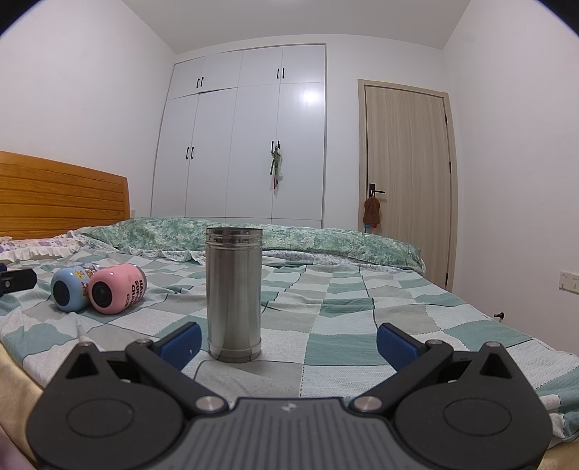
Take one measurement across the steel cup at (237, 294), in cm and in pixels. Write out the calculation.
Actual span ≈ 6.0 cm
Endpoints: (206, 294), (260, 295)
Span in pixels = √((260 − 206)² + (295 − 294)²) = 54 px
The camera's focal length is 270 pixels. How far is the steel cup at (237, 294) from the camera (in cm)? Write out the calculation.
Distance = focal length × actual span ÷ span in pixels = 270 × 6.0 ÷ 54 = 30.0 cm
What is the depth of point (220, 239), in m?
0.274
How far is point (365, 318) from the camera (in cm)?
43.1
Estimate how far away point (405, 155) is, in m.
2.110
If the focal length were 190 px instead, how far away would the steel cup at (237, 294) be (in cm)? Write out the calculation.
Distance = focal length × actual span ÷ span in pixels = 190 × 6.0 ÷ 54 = 21.1 cm
